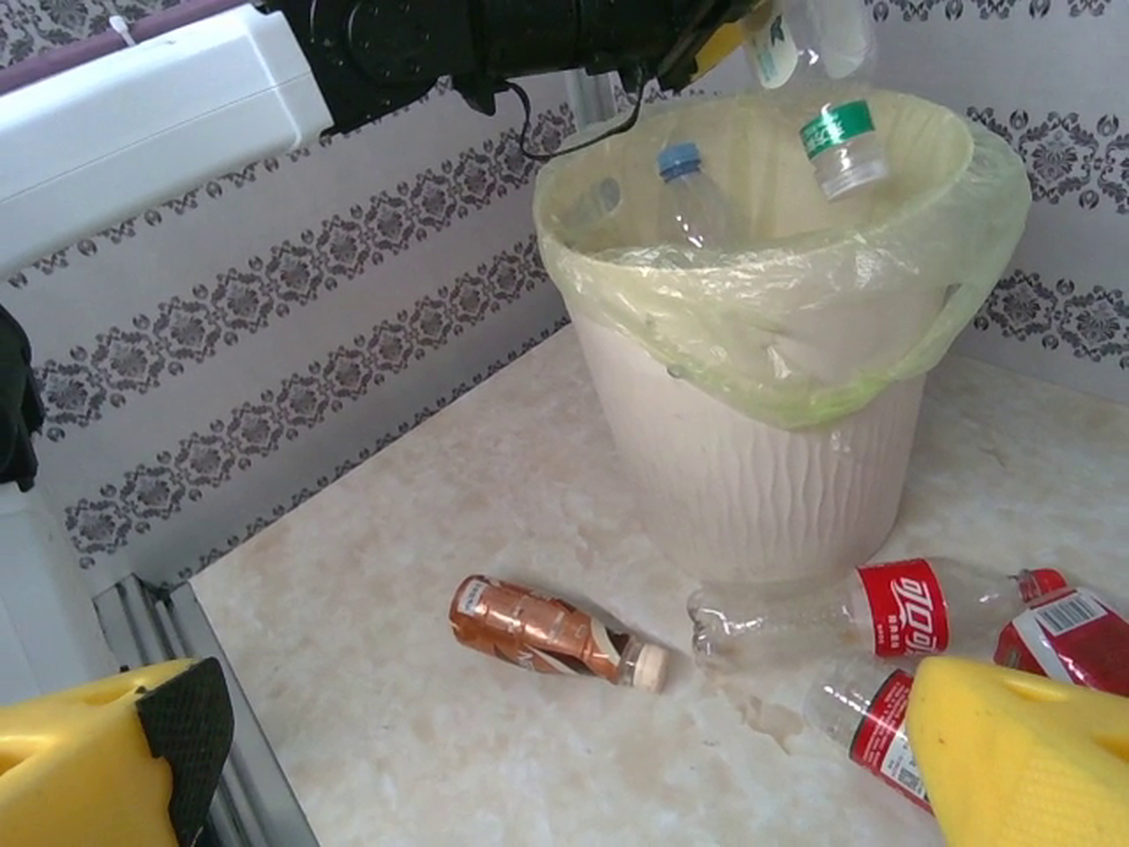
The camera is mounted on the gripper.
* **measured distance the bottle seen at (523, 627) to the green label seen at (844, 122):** 389 millimetres.
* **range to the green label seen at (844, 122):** 398 millimetres.
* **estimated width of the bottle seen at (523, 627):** 51 millimetres.
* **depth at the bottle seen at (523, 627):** 504 millimetres.
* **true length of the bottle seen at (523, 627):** 165 millimetres.
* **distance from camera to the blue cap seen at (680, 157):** 515 millimetres.
